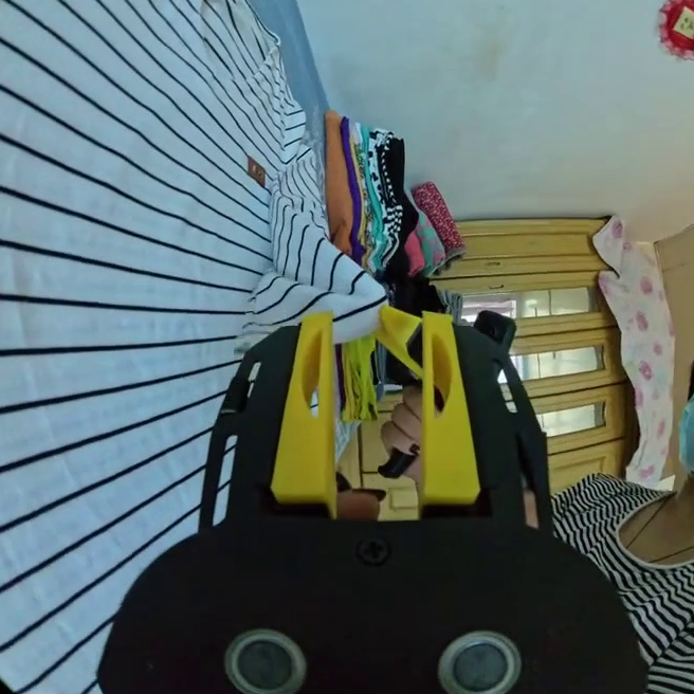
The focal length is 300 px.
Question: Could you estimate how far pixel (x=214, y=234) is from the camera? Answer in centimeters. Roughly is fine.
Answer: 34 centimeters.

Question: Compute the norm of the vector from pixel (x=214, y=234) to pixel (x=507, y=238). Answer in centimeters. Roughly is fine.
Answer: 239 centimeters.

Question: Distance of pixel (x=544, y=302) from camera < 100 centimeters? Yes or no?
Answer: No.

